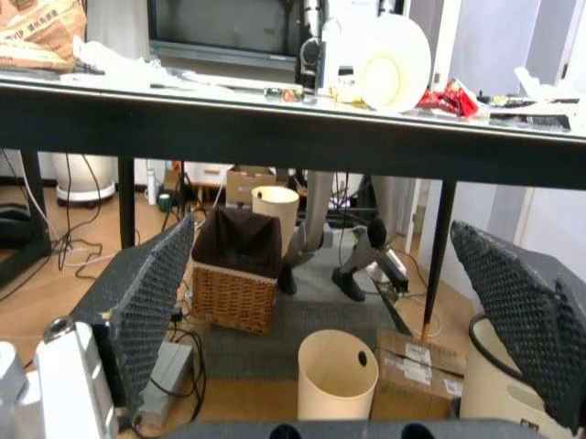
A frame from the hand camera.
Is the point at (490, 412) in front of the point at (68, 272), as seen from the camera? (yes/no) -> yes
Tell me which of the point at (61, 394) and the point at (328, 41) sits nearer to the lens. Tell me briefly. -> Going with the point at (61, 394).
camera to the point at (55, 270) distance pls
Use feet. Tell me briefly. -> Estimated at 5.1 ft.
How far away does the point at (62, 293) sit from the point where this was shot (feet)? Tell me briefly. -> Depth: 4.6 ft.
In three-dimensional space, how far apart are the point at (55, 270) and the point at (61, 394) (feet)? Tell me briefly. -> I get 6.3 ft.
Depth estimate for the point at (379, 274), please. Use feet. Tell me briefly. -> 5.3 ft or so.
